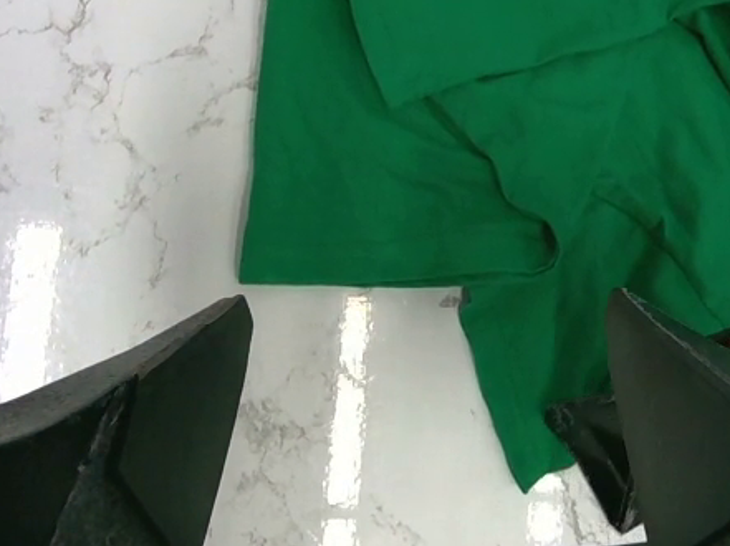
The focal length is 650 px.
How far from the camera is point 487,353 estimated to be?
1.145ft

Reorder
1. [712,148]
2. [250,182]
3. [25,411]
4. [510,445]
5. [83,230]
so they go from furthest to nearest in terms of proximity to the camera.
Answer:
[712,148], [510,445], [250,182], [83,230], [25,411]

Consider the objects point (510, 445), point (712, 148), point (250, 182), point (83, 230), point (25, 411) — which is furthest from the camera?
point (712, 148)

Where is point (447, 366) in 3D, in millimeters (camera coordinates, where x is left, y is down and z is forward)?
(-44, 49, 345)

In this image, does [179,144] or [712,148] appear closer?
[179,144]

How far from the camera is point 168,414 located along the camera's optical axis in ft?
0.355

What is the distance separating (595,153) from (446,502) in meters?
0.212

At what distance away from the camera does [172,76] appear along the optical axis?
0.297 meters

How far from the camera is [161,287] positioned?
299mm

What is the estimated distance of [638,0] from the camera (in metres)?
0.351

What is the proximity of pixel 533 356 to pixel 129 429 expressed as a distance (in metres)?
0.293

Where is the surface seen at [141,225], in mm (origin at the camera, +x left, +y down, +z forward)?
(98, -21, 296)

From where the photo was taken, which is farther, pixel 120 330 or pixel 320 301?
pixel 320 301

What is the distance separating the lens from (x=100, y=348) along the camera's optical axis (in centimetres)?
29.3

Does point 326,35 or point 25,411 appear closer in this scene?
point 25,411

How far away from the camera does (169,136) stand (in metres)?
0.298

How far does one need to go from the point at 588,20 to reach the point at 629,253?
139mm

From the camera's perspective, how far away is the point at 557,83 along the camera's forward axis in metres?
0.355

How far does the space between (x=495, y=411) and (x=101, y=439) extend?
29.0 centimetres

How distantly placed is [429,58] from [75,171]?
0.576 ft

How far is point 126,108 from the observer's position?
292 millimetres

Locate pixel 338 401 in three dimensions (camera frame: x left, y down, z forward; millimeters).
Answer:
(12, 63, 327)

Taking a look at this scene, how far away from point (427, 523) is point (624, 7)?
30.8 cm
